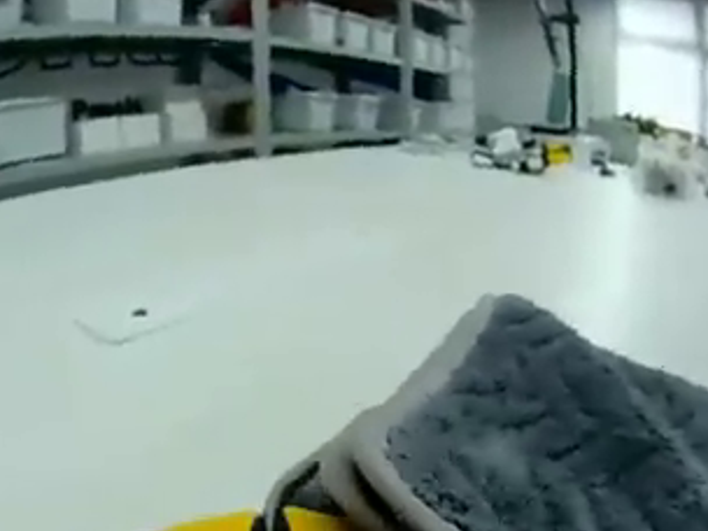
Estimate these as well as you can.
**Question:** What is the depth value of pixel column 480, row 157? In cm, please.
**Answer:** about 111.0 cm

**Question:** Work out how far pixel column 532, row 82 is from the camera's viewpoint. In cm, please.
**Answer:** about 517.8 cm

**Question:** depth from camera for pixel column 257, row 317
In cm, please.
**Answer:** about 27.6 cm

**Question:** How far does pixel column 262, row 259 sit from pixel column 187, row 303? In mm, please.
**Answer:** about 97 mm

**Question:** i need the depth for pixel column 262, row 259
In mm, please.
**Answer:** about 375 mm

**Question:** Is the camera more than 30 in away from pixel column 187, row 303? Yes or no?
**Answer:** no

